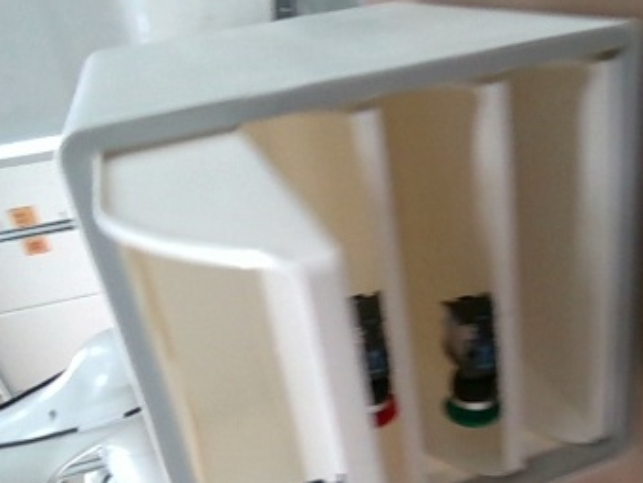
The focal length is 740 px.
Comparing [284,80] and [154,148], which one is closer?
[154,148]

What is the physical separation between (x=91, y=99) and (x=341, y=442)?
0.240 m

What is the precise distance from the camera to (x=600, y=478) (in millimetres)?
517

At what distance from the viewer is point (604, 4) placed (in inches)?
16.38

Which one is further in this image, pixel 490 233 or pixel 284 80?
pixel 490 233

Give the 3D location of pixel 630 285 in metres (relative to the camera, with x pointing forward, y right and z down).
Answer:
(0.421, 0.185, 0.025)

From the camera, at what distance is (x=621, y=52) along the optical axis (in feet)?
1.227

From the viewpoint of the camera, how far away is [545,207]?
43.4cm

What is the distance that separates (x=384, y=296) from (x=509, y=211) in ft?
0.264

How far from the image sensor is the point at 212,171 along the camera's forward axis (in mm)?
289

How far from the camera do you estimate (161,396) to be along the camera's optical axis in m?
0.368

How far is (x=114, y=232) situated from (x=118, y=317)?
0.359ft

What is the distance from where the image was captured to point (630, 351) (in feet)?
1.436

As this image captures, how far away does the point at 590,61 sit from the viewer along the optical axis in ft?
1.251

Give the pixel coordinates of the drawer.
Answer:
(250,406)

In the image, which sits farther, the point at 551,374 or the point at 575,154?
the point at 551,374

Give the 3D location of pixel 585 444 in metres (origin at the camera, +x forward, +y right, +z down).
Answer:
(0.469, 0.178, 0.137)

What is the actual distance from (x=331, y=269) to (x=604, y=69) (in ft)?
0.814
